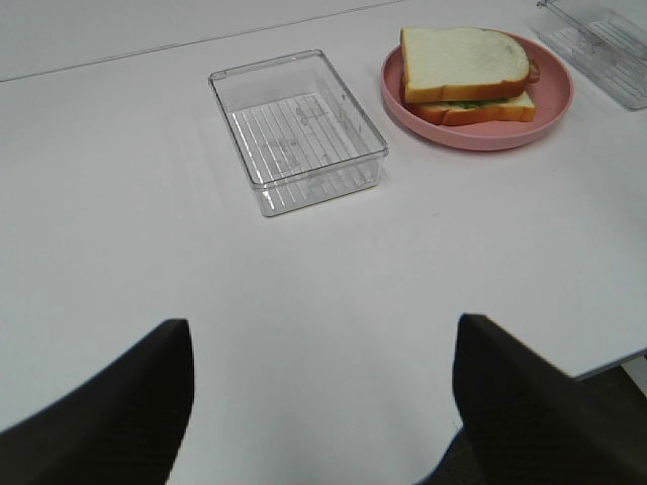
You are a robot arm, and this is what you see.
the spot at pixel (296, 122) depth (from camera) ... 0.57m
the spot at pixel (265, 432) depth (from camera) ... 0.35m
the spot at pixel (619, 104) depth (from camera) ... 0.57m
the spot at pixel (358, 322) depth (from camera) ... 0.40m
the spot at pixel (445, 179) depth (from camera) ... 0.50m
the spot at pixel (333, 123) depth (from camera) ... 0.56m
